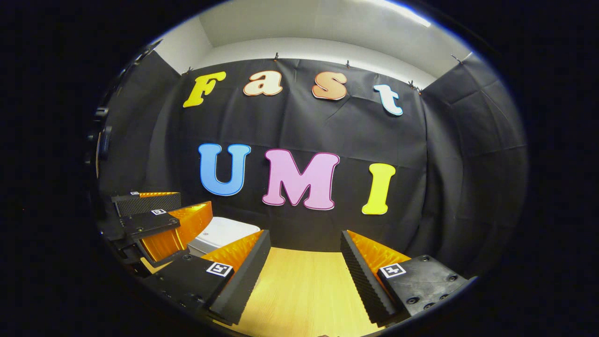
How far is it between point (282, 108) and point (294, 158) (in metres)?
0.310

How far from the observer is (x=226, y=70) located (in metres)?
0.667

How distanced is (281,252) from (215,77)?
1300 mm

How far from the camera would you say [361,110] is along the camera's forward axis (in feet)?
2.348

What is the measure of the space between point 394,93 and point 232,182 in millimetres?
1203

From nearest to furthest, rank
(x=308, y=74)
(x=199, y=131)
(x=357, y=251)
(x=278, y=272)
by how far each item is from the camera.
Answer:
(x=357, y=251) < (x=278, y=272) < (x=199, y=131) < (x=308, y=74)

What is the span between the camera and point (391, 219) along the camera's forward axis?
710 mm

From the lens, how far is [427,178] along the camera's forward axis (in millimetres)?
706

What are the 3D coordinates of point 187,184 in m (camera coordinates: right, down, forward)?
(-0.643, 0.075, 0.666)

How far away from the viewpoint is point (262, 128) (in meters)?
0.698

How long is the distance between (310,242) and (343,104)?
2.889 feet

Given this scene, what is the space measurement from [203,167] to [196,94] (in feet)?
1.848

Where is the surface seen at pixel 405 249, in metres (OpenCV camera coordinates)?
(0.713, 0.600, 0.703)

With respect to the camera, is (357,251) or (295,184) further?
(295,184)

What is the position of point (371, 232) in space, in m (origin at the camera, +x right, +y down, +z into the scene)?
(0.402, 0.389, 0.718)

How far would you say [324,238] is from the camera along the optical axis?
28.83 inches

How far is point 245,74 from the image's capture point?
679mm

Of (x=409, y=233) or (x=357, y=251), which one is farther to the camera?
(x=409, y=233)

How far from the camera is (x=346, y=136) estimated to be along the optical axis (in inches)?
27.71

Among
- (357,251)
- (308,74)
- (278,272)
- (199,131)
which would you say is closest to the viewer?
(357,251)

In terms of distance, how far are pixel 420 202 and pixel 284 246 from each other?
89.4 centimetres

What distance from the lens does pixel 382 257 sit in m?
0.080

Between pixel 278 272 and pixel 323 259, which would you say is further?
pixel 323 259
